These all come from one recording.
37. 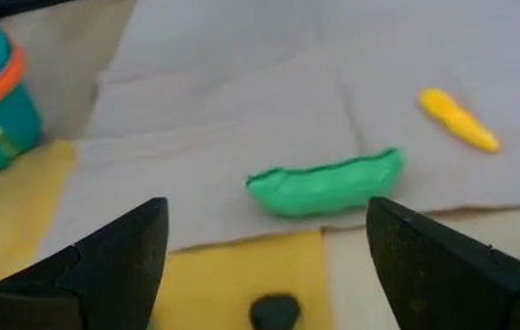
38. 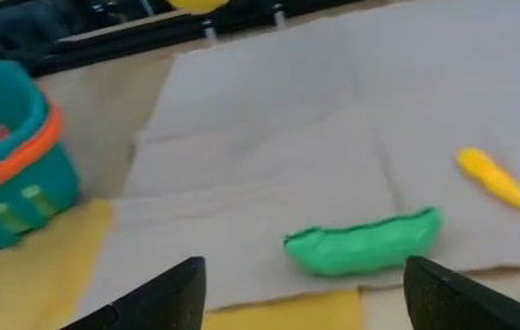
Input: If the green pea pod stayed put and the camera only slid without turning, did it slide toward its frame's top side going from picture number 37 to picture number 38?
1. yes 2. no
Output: 1
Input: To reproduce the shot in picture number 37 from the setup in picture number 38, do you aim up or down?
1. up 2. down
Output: 2
